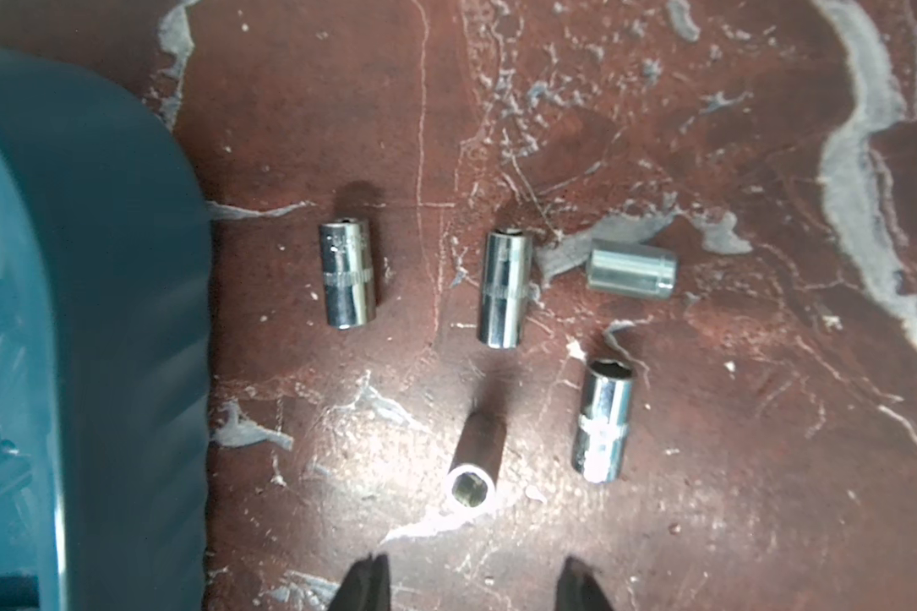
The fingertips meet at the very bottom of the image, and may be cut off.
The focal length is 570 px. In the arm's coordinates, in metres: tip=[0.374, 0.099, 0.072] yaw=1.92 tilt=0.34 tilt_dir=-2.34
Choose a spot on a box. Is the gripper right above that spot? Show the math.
Box: pixel (123, 309)
Where the gripper would land: (495, 463)
Error right in the image ≈ -0.070 m
Error up in the image ≈ 0.038 m
Image right, in the arm's axes = (cos(yaw), sin(yaw)) = (cos(1.92), sin(1.92)) = (-0.342, 0.940)
Image up, in the arm's axes = (-sin(yaw), cos(yaw)) = (-0.940, -0.342)
Move = error right × image right + error up × image up = -0.070 × (-0.342, 0.940) + 0.038 × (-0.940, -0.342) = (-0.012, -0.079) m
Goal = tip + move = (0.374, 0.099) + (-0.012, -0.079) = (0.362, 0.020) m
Length of the move = √((-0.012)² + (-0.079)²) = 0.080 m
Lined up (within 0.02 m)? 0.080 ≥ 0.02, so no
